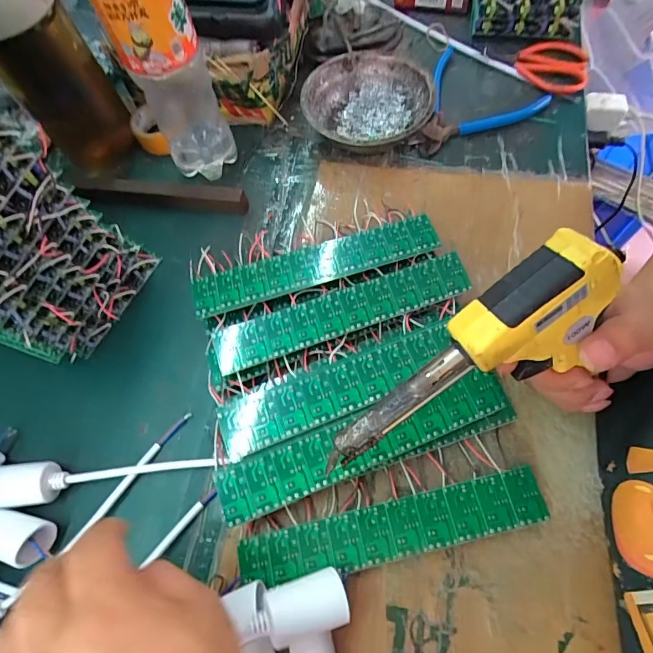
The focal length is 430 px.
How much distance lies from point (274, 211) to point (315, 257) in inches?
3.83

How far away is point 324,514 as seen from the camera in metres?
0.30

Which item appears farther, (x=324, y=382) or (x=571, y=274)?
(x=324, y=382)

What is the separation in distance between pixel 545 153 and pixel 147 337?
16.41 inches

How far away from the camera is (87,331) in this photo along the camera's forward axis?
14.67 inches

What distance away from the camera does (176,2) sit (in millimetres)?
307

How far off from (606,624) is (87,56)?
604mm

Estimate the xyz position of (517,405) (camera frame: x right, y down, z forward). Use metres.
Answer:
(0.143, 0.059, 0.318)

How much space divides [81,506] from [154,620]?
0.622ft

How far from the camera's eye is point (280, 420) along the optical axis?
30.1 cm

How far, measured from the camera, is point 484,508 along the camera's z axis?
0.925 ft

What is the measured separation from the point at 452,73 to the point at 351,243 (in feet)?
0.89

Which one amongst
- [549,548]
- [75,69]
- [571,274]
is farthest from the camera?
[75,69]

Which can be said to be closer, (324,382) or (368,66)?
(324,382)

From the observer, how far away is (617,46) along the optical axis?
86.8 cm

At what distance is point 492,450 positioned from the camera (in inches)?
12.26

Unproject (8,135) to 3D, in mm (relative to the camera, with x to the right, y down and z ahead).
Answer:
(-193, -116, 272)

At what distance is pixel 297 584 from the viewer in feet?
0.82

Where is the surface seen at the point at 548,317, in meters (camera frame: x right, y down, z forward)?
(0.111, -0.004, 0.211)

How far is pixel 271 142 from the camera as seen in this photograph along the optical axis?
0.46m

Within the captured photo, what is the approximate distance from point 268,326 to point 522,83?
15.66 inches

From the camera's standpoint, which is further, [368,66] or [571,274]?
[368,66]

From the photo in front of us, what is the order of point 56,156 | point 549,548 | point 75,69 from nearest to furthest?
point 549,548 < point 75,69 < point 56,156
